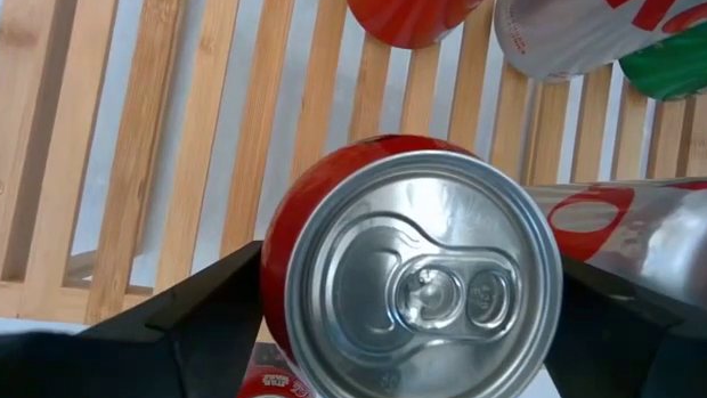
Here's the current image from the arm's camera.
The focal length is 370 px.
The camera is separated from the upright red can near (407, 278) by 2.9 in.
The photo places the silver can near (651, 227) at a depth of 3.8 in.
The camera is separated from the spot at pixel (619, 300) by 2.8 in.
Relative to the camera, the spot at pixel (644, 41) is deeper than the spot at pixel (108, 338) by 4.1 in.
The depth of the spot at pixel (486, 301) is 3.0 in.
